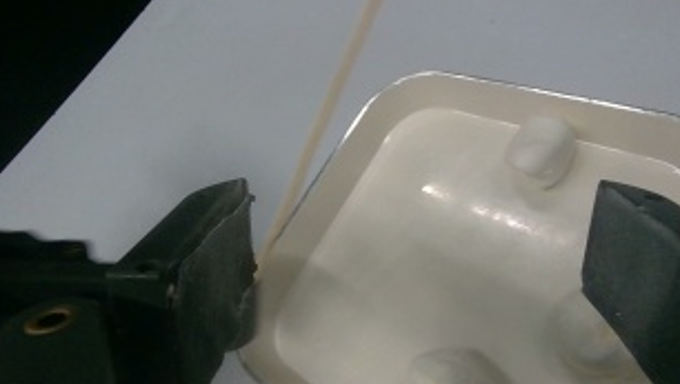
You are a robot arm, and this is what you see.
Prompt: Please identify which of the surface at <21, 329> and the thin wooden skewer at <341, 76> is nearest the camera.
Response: The surface at <21, 329>

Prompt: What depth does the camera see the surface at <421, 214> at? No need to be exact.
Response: 8 inches

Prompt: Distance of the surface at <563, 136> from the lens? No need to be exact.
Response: 7 inches

